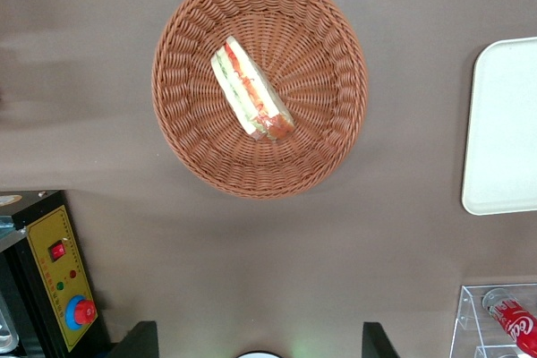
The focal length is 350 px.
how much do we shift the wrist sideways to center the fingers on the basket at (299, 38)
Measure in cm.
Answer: right 2.9 centimeters
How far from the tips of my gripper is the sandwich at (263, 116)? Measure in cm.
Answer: 30.0 centimeters
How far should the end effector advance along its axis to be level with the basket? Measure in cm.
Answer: 35.9 centimeters
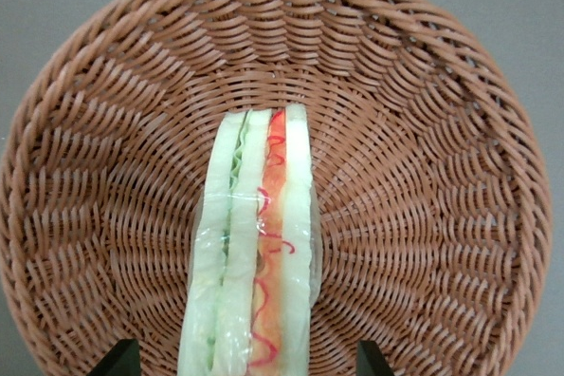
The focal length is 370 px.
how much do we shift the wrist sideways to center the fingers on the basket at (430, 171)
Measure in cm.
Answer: right 10.6 centimeters
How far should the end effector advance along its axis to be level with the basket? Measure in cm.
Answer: 7.5 centimeters
